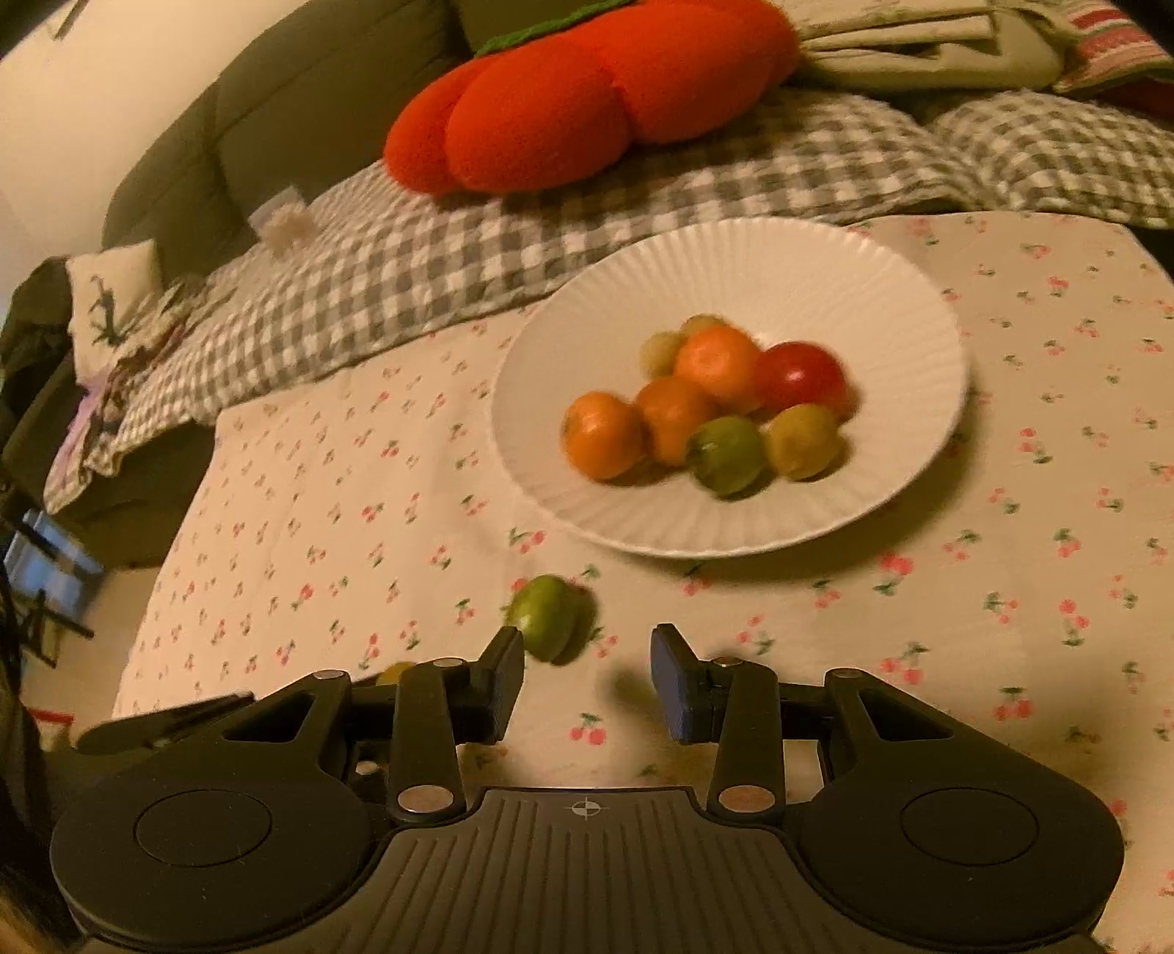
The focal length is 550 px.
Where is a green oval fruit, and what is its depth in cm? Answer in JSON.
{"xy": [551, 615], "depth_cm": 20.0}
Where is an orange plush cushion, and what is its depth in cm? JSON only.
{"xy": [587, 102], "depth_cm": 27.1}
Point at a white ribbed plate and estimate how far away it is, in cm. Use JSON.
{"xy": [734, 271], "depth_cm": 26.7}
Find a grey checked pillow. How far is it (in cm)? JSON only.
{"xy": [513, 219], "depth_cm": 35.3}
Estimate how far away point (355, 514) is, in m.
0.310
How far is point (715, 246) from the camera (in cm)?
27.2
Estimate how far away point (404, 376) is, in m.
0.381
